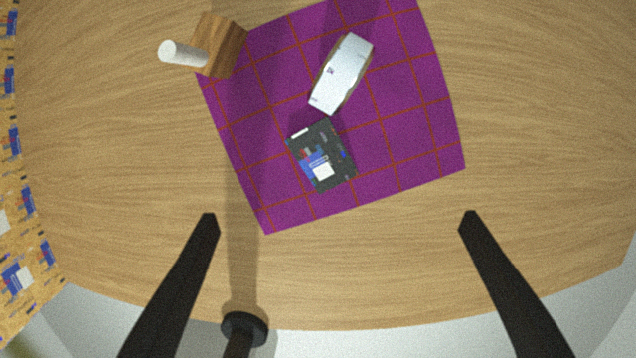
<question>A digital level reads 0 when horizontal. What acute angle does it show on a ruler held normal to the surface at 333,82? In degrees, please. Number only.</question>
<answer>72</answer>
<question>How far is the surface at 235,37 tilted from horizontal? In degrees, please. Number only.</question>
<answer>90</answer>
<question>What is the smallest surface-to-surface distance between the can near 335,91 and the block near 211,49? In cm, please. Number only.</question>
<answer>10.2</answer>
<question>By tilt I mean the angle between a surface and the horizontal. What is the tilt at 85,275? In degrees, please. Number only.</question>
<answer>0</answer>
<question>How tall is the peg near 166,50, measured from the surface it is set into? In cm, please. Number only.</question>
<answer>6.3</answer>
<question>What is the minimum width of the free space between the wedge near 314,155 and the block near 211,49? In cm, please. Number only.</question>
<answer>10.5</answer>
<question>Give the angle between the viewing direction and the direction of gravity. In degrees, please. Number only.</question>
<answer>18</answer>
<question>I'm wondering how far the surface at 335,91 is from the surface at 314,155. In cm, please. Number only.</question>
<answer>10.5</answer>
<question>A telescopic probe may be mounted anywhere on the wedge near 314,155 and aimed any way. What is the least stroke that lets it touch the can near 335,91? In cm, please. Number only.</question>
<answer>1.2</answer>
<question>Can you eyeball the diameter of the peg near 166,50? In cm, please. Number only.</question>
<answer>1.9</answer>
